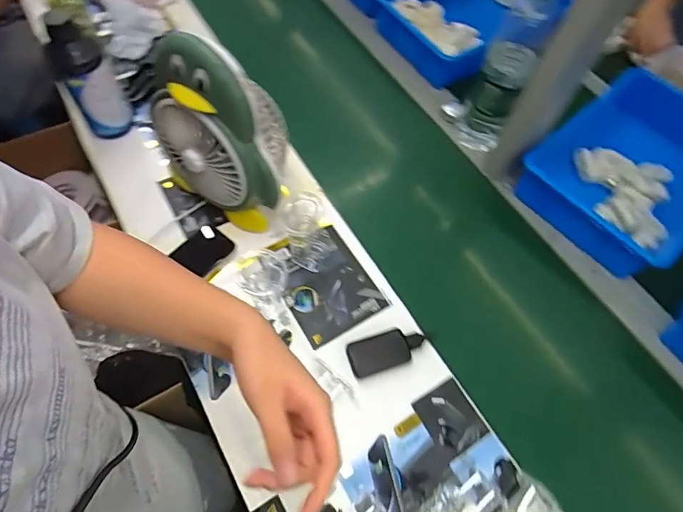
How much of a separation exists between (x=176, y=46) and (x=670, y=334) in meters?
0.83

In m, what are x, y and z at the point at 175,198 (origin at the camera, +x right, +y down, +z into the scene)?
(-0.300, -0.104, 0.774)

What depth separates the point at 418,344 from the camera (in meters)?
0.66

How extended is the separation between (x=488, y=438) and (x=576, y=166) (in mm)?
528

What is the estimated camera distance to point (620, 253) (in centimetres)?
71.0

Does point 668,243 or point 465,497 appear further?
point 668,243

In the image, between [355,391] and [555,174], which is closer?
[355,391]

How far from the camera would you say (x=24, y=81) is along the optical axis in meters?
1.32

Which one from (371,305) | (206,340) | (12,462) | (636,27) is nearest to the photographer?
(12,462)

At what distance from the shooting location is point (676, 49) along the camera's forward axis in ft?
2.92

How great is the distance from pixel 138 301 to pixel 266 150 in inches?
12.80

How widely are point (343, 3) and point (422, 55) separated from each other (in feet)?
1.03

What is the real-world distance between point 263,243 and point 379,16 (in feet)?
2.00

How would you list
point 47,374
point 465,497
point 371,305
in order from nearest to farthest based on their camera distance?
point 47,374
point 465,497
point 371,305

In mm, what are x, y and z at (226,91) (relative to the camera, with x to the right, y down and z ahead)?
(-147, -211, 548)

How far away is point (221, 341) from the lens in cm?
34.7

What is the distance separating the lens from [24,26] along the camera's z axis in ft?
4.13

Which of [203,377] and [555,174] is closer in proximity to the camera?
[203,377]

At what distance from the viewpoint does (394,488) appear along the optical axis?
58.2cm

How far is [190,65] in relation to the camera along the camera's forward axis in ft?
1.78

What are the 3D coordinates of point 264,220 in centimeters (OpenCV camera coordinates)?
(-13.3, -6.1, 73.5)

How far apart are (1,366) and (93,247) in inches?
6.43

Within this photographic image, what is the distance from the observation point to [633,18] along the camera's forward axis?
956 mm
